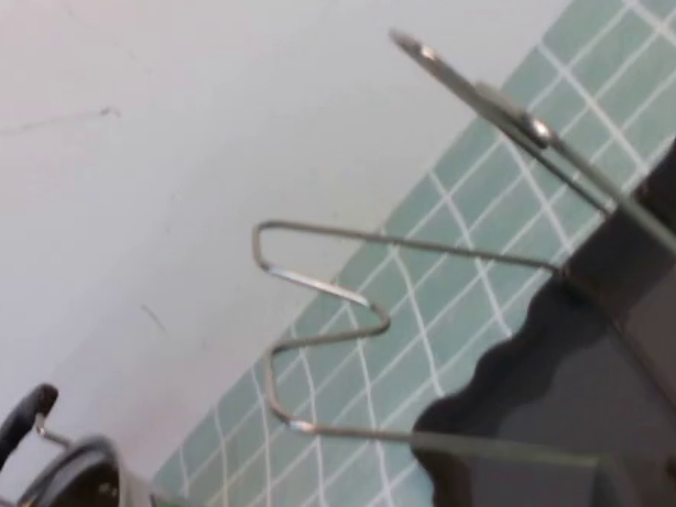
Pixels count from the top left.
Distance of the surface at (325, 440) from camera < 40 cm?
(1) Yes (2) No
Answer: 2
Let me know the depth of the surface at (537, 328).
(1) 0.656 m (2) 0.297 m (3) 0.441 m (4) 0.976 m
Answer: 3
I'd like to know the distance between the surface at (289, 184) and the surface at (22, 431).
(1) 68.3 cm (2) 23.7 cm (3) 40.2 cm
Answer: 2
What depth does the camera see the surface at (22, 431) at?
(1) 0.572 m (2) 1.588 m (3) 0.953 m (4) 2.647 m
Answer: 1
